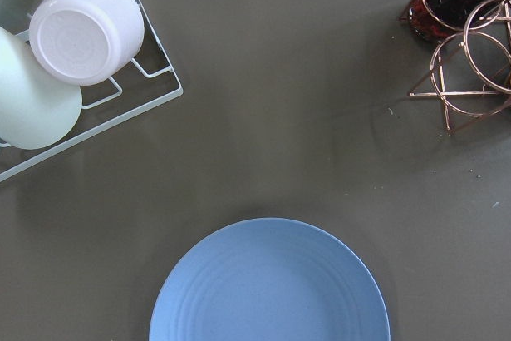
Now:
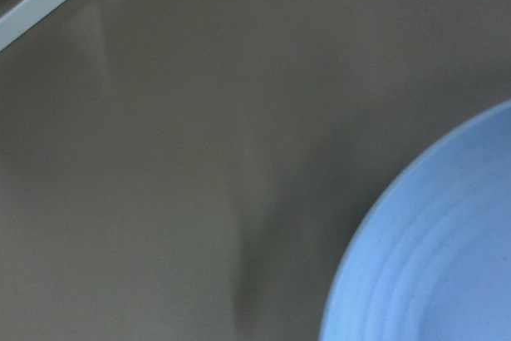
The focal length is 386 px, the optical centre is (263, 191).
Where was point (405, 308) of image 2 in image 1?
[198, 303]
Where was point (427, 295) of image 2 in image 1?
[209, 298]
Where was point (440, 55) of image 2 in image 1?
[228, 196]
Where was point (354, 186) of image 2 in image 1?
[185, 248]
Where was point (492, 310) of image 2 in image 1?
[236, 307]
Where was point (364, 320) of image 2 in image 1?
[178, 306]
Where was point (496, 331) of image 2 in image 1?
[237, 316]
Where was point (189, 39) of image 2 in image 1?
[121, 175]
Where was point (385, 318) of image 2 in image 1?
[189, 306]
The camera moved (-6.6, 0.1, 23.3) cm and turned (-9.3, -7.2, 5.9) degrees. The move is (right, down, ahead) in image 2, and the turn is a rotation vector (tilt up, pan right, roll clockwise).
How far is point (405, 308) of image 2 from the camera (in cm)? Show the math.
Same point in image 1: (198, 303)
Lens distortion: small
With the camera's turn undone = (198, 303) rotated by (9.3, 7.2, -5.9) degrees = (257, 240)
Parallax in x = 257 - 405 = -148 px
Pixels from centre = 257 - 263 = -6 px
Depth = (focal length * move right - pixels from centre * move ahead) / parallax = (386 * (-6.6) - (-6) * 23.3) / (-148) = (-2547.6 - (-139.8)) / (-148) = -2407.8 / (-148) = 16.3 cm
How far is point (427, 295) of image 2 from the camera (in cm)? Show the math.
Same point in image 1: (209, 298)
Lens distortion: small
With the camera's turn undone = (209, 298) rotated by (9.3, 7.2, -5.9) degrees = (266, 235)
Parallax in x = 266 - 427 = -161 px
Pixels from centre = 266 - 263 = 3 px
Depth = (focal length * move right - pixels from centre * move ahead) / parallax = (386 * (-6.6) - 3 * 23.3) / (-161) = (-2547.6 - 69.9) / (-161) = -2617.5 / (-161) = 16.3 cm
